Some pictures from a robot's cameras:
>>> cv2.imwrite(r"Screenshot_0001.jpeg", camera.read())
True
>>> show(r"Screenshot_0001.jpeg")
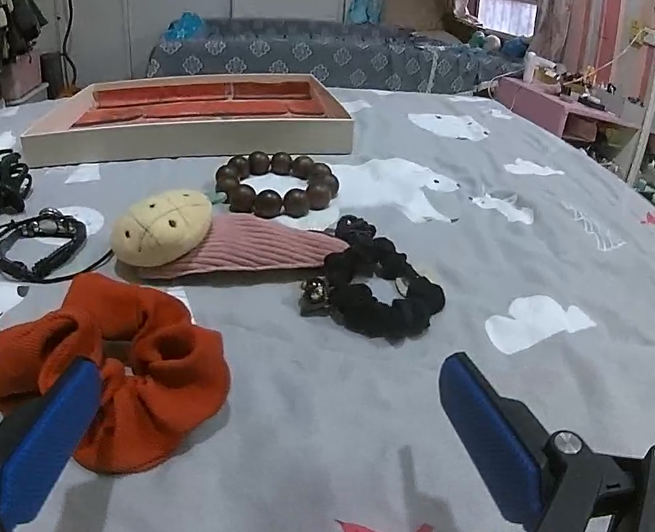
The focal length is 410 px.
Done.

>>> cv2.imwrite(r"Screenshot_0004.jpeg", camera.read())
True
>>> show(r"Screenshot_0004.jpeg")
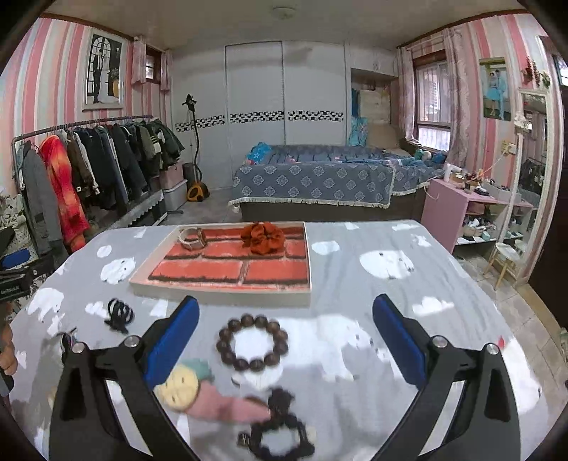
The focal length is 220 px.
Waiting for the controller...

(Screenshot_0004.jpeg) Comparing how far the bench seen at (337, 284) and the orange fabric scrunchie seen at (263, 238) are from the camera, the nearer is the bench.
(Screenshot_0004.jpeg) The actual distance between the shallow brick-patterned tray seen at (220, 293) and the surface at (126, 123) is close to 241.5cm.
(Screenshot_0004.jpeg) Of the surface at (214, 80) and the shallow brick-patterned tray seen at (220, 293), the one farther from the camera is the surface at (214, 80).
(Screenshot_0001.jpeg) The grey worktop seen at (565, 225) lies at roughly 30.4cm from the camera.
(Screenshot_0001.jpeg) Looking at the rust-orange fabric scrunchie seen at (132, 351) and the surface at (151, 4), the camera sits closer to the rust-orange fabric scrunchie seen at (132, 351).
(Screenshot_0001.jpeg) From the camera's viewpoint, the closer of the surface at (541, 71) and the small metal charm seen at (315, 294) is the small metal charm seen at (315, 294).
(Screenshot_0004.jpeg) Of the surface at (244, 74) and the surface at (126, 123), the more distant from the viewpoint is the surface at (244, 74).
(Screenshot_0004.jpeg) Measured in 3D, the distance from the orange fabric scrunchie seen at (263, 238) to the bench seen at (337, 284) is 18.9cm.
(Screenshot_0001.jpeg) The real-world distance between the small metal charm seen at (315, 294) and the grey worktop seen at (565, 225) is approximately 23.5cm.
